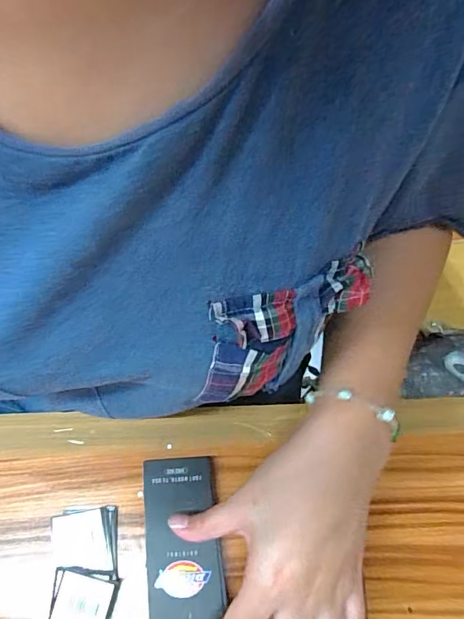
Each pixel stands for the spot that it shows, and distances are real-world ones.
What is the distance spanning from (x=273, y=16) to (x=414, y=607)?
350 mm

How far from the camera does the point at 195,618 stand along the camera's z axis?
27.3cm

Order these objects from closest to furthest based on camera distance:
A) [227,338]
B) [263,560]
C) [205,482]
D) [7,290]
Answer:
[7,290] → [227,338] → [263,560] → [205,482]

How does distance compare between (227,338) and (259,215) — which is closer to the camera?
(259,215)

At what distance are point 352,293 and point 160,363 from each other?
0.318 feet

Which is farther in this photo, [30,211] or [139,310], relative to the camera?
[139,310]

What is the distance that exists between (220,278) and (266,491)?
0.440 feet

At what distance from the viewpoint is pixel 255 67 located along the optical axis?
0.146 m

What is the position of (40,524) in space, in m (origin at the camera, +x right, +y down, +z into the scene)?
(-0.142, 0.159, 0.293)

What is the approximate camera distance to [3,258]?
0.566 feet

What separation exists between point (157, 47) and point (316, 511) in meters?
0.227

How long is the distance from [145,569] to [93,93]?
293 millimetres

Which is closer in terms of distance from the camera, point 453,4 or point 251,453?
point 453,4

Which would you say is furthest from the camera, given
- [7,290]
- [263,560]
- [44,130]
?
[263,560]

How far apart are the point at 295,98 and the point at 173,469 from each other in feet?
0.840

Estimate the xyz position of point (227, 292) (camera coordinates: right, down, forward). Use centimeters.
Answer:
(-0.4, -0.7, 19.4)

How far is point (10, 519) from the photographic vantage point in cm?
29.1

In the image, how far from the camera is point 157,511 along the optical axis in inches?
11.79

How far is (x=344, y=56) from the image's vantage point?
15.4 cm

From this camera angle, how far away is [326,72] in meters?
0.155

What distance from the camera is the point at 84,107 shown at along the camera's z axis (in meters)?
0.147

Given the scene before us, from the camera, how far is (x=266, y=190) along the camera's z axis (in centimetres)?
17.7

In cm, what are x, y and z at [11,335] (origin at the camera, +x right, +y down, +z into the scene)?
(-10.5, 1.3, 19.1)
